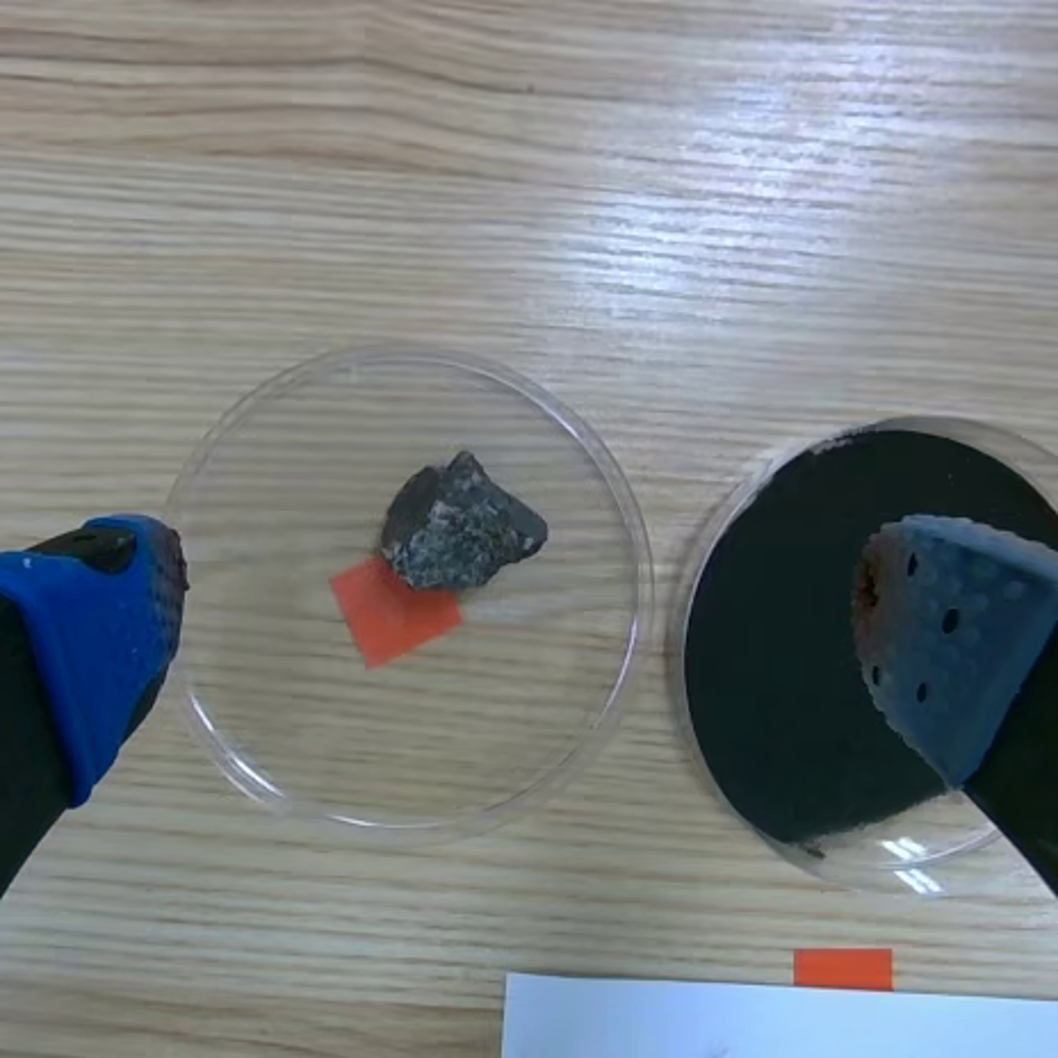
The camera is 18.1 cm above the table.
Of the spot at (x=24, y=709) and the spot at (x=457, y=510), the spot at (x=457, y=510) is lower.
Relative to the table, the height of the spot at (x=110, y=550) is 7.9 cm.
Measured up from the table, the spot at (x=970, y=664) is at 9.0 cm.
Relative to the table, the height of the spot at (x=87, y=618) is 8.6 cm.
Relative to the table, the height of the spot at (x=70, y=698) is 8.8 cm.
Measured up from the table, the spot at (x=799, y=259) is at 0.0 cm.
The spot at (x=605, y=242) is 0.0 cm above the table.
